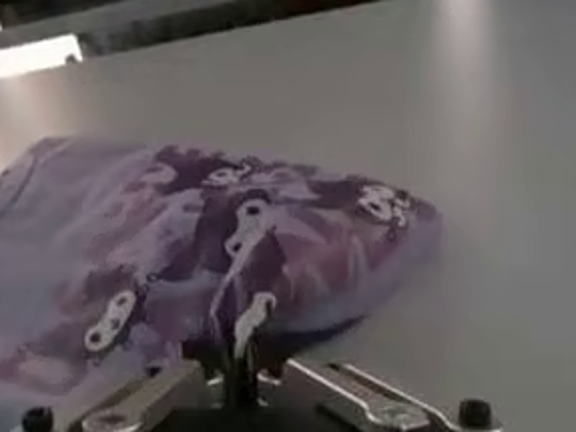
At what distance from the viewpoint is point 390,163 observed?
0.351 m

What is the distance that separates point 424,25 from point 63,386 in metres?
0.371

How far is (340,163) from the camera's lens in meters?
0.364

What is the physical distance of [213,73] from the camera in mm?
531

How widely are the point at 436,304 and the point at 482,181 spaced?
0.084 m

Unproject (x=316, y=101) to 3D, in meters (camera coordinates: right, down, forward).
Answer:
(0.017, -0.075, 0.438)

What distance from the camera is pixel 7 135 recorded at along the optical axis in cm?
54.2

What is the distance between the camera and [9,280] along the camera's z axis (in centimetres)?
30.3

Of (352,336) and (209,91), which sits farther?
(209,91)

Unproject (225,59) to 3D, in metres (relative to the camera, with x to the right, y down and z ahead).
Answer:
(-0.053, -0.131, 0.552)

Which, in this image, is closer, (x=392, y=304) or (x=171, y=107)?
(x=392, y=304)

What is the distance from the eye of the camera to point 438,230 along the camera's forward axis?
0.929 ft

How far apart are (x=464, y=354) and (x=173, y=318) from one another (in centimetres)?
10.2

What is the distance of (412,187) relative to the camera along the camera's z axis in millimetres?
328

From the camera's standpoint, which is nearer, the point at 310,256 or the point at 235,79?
the point at 310,256

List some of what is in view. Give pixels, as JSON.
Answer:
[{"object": "T-shirt", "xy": [153, 230]}]

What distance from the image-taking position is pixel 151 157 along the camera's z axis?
1.142 feet

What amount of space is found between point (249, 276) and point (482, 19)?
1.051 ft
